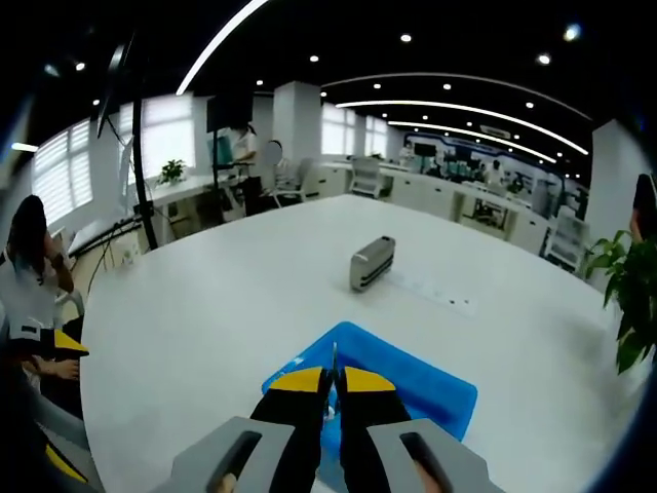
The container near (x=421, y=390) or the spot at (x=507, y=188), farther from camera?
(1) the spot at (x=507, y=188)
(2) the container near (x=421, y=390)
(1) the spot at (x=507, y=188)
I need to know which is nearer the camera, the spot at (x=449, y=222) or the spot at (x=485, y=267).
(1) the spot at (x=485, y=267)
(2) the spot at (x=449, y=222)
(1) the spot at (x=485, y=267)
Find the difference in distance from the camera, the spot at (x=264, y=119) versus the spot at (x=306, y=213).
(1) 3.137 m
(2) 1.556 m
(1) 3.137 m
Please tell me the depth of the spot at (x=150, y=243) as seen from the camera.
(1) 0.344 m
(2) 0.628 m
(2) 0.628 m
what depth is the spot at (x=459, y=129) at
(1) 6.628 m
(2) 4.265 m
(2) 4.265 m
